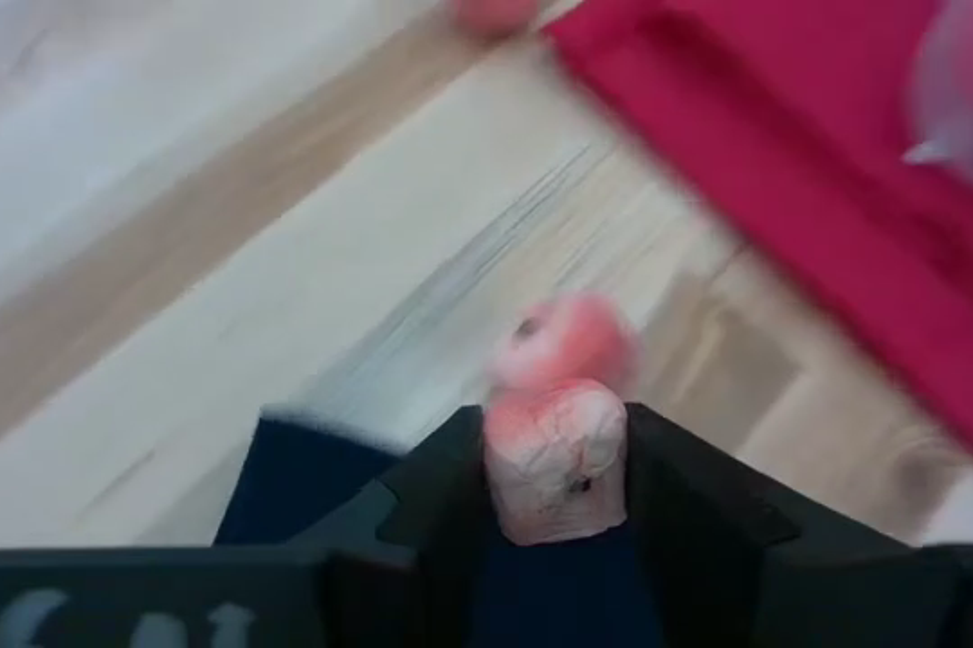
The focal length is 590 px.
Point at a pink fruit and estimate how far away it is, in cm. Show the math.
Location: (555, 429)
Edges: (547, 392), (571, 537)
Span in the image = sqrt((571 - 547)^2 + (537 - 392)^2) = 147 px
Real span: about 2.5 cm
Depth = focal length * real span / span in the image = 590 * 2.5 / 147 = 10.0 cm
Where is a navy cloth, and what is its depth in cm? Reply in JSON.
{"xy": [559, 594], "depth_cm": 13.1}
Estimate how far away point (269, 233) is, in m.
0.162
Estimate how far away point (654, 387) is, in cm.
15.0
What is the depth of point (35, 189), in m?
0.165
